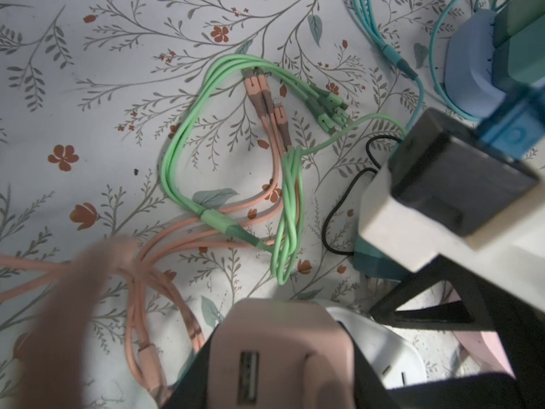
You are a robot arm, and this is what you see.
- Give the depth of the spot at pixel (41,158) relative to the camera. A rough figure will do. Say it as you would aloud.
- Fifteen centimetres
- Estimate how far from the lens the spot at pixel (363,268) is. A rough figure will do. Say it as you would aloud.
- Seventeen centimetres
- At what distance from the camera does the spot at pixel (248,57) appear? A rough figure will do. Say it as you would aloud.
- Nineteen centimetres
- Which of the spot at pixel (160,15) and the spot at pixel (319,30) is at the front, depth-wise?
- The spot at pixel (160,15)
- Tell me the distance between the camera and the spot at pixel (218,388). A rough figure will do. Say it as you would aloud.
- Six centimetres
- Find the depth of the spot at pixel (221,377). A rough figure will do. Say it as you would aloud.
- Six centimetres
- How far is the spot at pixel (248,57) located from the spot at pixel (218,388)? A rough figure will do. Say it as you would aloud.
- Twenty-one centimetres
